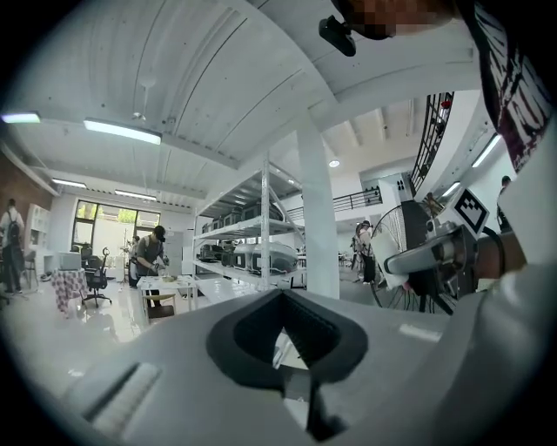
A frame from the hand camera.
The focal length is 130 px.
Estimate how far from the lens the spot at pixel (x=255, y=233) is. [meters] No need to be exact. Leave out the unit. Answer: 1.55
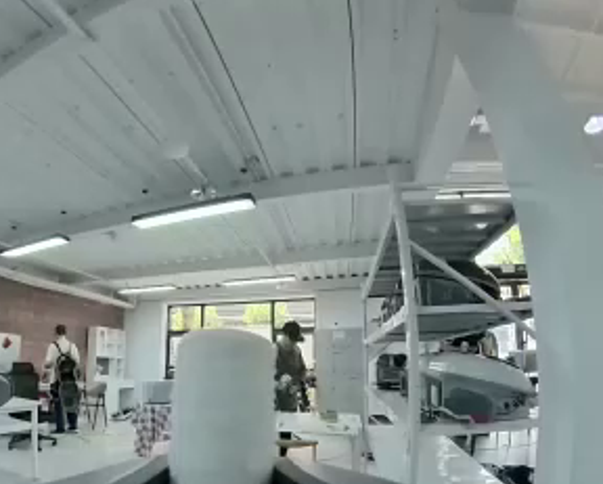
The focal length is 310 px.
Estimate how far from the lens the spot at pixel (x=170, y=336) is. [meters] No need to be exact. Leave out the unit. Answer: 4.62
